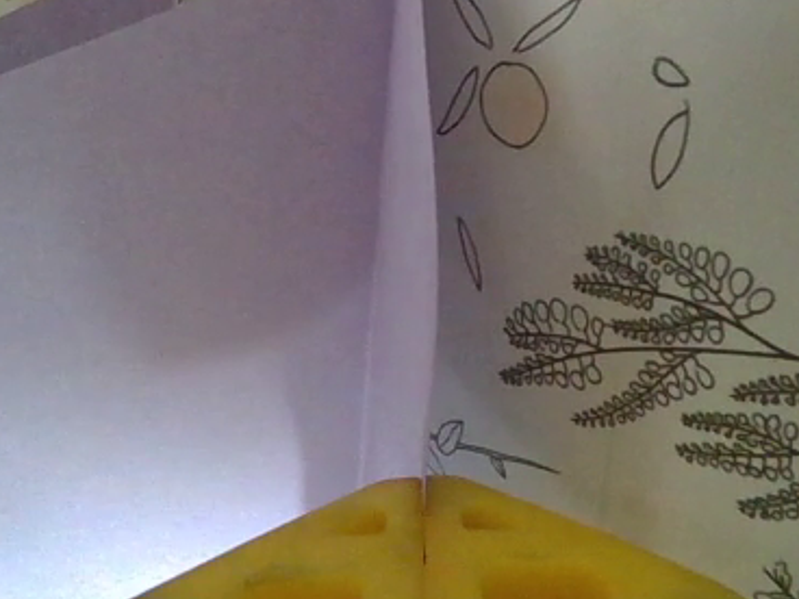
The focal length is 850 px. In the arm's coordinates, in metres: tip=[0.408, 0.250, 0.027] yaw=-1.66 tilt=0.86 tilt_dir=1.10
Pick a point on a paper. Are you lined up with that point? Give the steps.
Paper: pixel (74, 300)
Spot straight below the gripper: (495, 483)
Gap right in the picture ≈ -0.033 m
Gap up in the picture ≈ 0.023 m
Picture right, in the arm's axes = (cos(yaw), sin(yaw)) = (cos(-1.66), sin(-1.66)) = (-0.089, -0.996)
Picture up, in the arm's axes = (-sin(yaw), cos(yaw)) = (0.996, -0.089)
Move = gap right × picture right + gap up × picture up = -0.033 × (-0.089, -0.996) + 0.023 × (0.996, -0.089) = (0.026, 0.031) m
New position = tip + move = (0.408, 0.250) + (0.026, 0.031) = (0.434, 0.281) m
Length of the move = √(0.026² + 0.031²) = 0.040 m
Lined up (within 0.02 m)? 0.040 ≥ 0.02, so no
